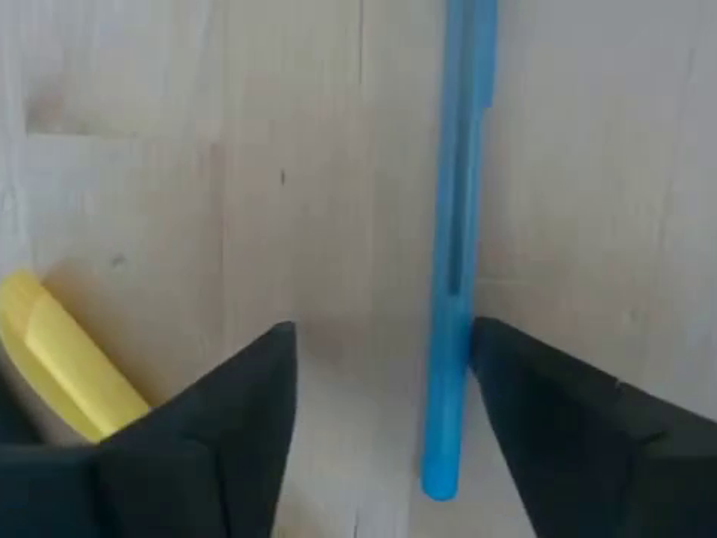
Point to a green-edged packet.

I don't see the green-edged packet anywhere in the frame.

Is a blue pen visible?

yes

